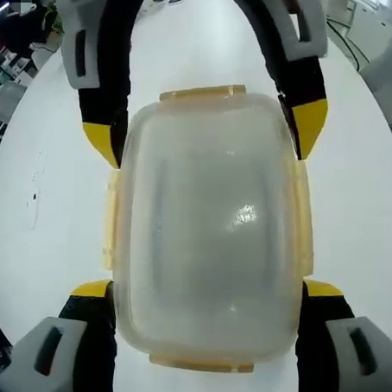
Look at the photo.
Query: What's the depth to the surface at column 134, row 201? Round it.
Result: ~0.13m
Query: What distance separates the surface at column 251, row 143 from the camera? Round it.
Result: ~0.12m
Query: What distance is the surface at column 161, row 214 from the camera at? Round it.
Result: ~0.13m
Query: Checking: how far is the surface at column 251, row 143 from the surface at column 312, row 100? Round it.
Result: ~0.06m
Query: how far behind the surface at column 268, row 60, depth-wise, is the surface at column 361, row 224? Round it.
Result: ~0.06m
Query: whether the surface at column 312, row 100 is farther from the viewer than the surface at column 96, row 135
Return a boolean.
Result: False
